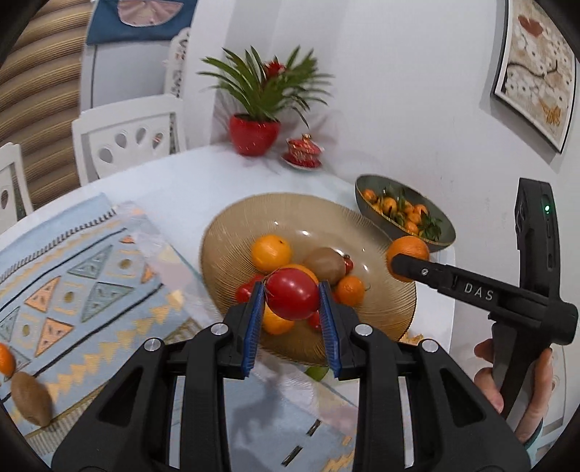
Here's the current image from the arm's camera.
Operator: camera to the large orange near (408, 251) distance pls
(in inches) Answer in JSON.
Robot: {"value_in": 7.1}
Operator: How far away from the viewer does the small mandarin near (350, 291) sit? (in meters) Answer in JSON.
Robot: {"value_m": 0.271}
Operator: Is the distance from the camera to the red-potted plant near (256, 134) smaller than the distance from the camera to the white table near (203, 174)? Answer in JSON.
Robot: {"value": false}
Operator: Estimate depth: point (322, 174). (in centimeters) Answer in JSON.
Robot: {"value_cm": 64.8}
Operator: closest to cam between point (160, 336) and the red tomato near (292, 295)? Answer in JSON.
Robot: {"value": "red tomato near (292, 295)"}
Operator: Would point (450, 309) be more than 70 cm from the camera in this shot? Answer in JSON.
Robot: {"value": false}
